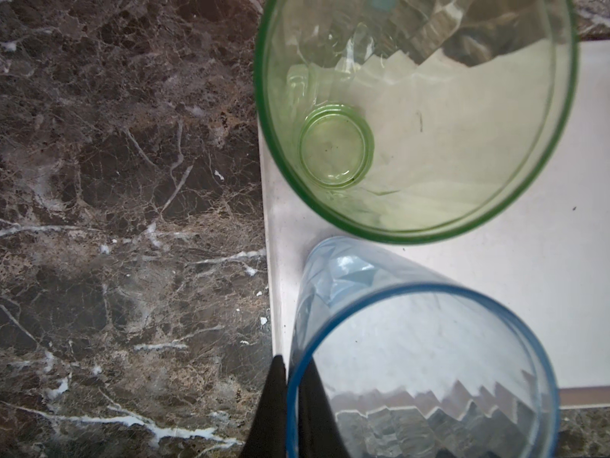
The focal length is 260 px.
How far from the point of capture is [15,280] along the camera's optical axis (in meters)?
0.21

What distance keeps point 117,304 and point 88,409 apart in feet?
0.33

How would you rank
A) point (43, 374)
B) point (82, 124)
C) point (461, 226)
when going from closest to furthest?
1. point (461, 226)
2. point (82, 124)
3. point (43, 374)

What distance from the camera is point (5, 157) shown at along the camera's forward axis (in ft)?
0.65

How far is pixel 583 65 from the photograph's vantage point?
0.669ft

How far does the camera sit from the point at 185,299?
221mm

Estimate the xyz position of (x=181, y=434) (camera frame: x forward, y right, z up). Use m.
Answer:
(0.239, -0.116, -0.178)

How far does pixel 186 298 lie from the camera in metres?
0.22

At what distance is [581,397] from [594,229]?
14.0cm

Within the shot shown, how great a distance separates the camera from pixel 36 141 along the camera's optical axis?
0.20 meters

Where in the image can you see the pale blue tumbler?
(420, 357)

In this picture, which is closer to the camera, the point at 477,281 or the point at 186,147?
the point at 186,147

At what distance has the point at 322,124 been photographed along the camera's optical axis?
7.93 inches

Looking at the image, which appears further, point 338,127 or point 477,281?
point 477,281

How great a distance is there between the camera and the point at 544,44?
0.07 metres

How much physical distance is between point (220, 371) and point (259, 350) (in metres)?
0.04

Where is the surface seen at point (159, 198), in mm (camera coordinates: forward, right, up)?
(208, -122, 24)

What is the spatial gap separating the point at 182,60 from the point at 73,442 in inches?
13.26
